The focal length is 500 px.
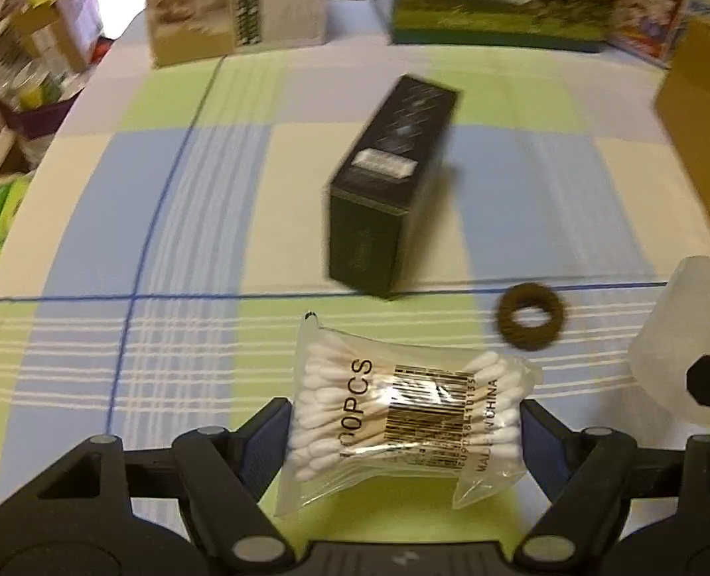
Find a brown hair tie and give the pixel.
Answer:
(526, 316)

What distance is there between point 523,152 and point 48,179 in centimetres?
40.7

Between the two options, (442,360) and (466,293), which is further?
(466,293)

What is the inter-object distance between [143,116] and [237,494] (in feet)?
1.368

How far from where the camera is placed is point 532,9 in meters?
0.467

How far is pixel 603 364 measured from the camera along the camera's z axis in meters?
0.281

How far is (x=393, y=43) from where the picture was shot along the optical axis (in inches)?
19.22

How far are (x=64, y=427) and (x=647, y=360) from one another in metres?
0.297

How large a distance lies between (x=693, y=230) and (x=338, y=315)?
313 millimetres

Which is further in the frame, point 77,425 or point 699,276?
point 77,425

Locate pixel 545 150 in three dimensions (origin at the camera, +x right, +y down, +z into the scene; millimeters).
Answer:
(164, -121, 399)

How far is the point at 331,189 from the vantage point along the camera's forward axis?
0.247 m

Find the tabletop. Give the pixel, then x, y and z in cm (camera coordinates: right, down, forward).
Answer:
(207, 211), at (-10.6, -5.4, 34.2)

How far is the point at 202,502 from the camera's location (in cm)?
7.2

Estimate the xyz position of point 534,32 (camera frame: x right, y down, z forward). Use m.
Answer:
(0.200, -0.298, 0.492)

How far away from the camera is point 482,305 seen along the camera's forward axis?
1.000 feet

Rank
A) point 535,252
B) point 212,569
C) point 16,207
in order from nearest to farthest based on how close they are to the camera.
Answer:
1. point 212,569
2. point 535,252
3. point 16,207

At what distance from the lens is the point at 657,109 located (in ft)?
1.481

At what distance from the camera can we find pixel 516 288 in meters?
0.299
